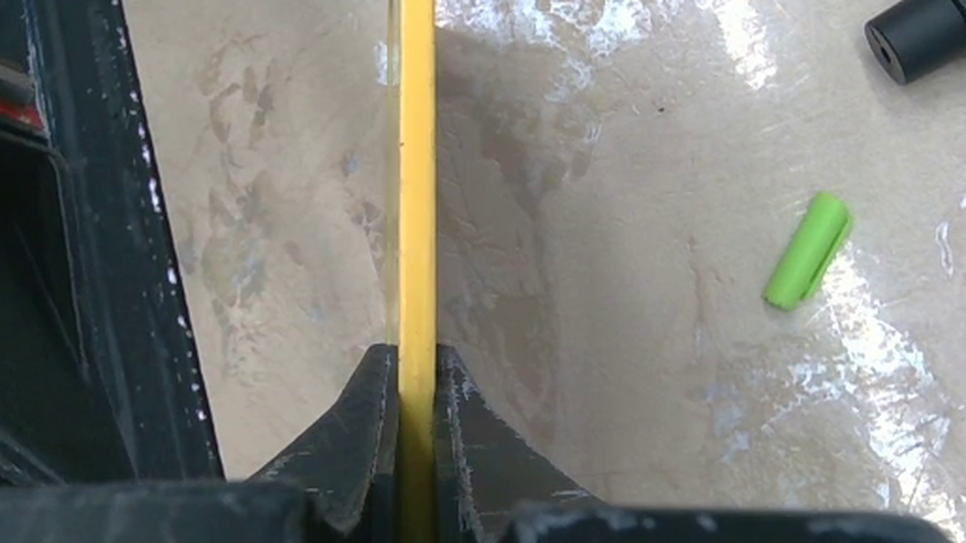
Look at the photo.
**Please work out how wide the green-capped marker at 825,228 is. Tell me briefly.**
1.6 centimeters or so.

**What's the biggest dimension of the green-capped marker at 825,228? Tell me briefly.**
Roughly 4.1 centimeters at its longest.

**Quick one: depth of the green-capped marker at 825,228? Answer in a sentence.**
The camera is 25.1 centimeters from the green-capped marker at 825,228.

